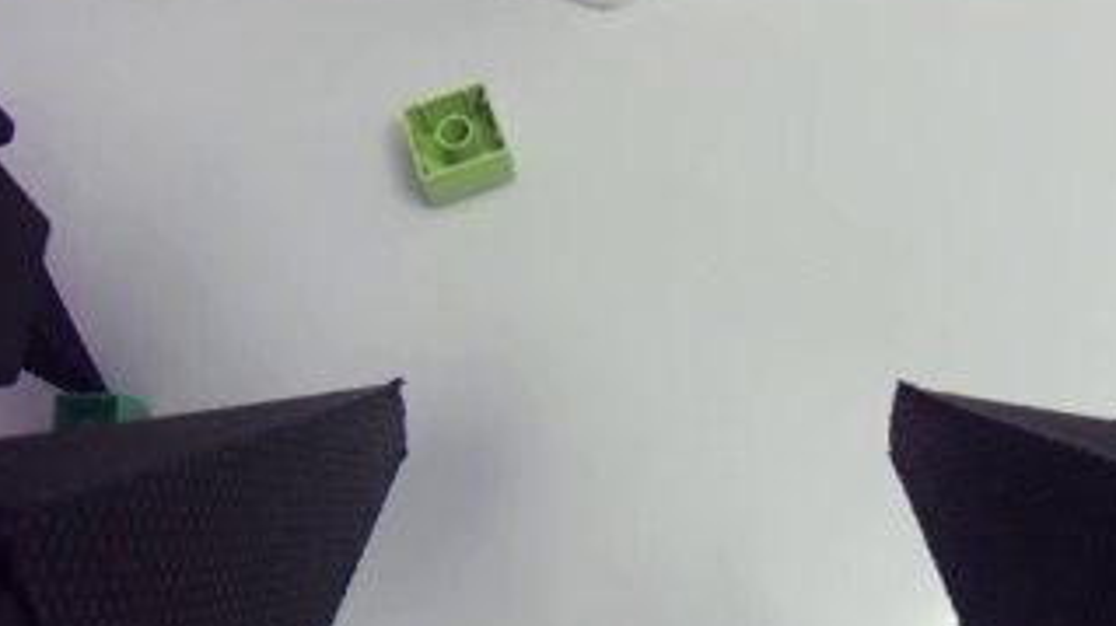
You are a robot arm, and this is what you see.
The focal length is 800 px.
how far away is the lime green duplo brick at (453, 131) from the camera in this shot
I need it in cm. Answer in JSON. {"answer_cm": 27.1}
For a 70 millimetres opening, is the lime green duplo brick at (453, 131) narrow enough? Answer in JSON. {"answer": true}
